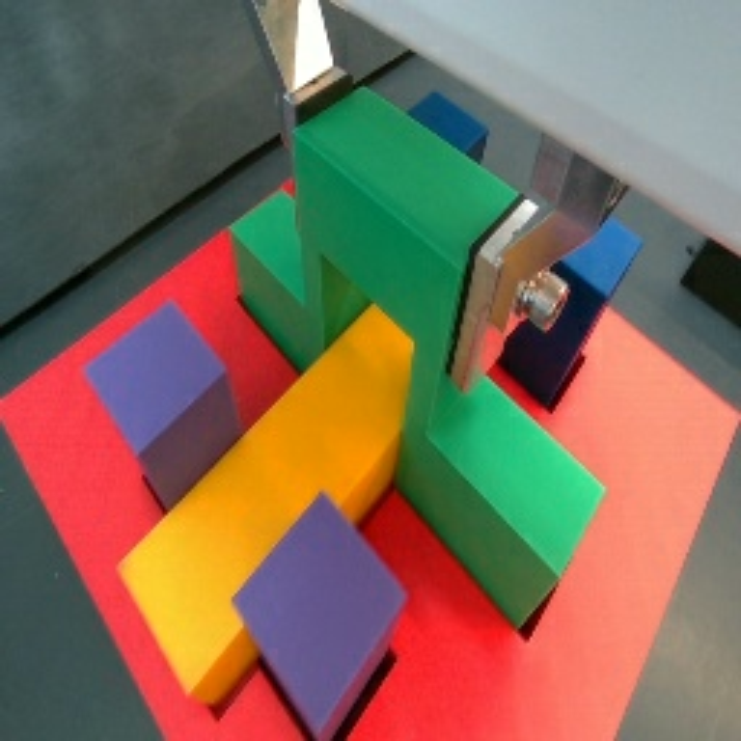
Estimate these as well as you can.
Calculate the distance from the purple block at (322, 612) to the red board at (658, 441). 16.5 centimeters
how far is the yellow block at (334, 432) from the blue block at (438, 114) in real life 11.5 centimeters
